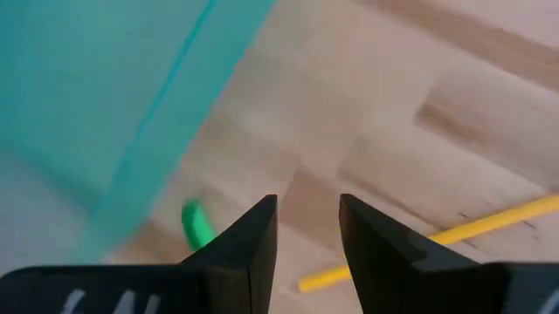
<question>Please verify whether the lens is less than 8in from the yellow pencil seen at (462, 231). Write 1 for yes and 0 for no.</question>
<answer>1</answer>
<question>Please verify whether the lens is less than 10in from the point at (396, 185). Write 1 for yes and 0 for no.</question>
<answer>1</answer>
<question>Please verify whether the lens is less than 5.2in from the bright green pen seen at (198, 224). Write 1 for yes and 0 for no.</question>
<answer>0</answer>
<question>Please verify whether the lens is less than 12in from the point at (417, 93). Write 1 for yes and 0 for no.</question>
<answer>1</answer>
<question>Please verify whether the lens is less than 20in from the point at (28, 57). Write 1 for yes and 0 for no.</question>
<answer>1</answer>
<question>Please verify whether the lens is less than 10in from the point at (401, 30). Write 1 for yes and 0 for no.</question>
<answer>1</answer>
